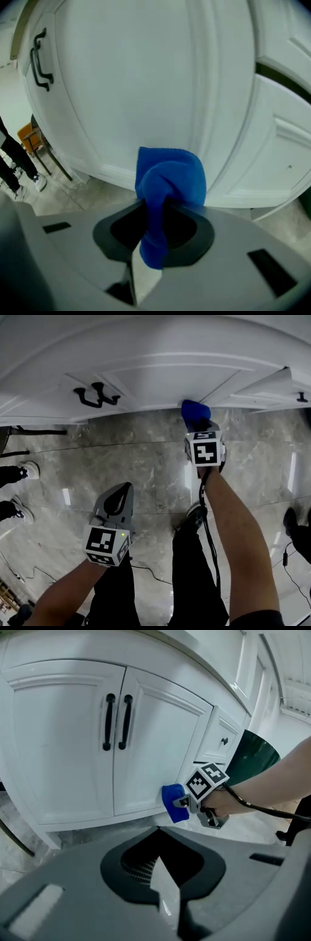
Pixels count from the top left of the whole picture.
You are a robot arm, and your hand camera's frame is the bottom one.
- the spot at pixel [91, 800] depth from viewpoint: 29.1 centimeters
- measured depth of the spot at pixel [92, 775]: 24.9 centimeters
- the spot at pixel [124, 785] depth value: 31.2 centimeters
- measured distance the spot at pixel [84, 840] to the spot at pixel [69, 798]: 29.9 centimeters
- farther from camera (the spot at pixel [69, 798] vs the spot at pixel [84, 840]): The spot at pixel [84, 840]
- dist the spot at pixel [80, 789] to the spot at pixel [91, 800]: 5.1 centimeters
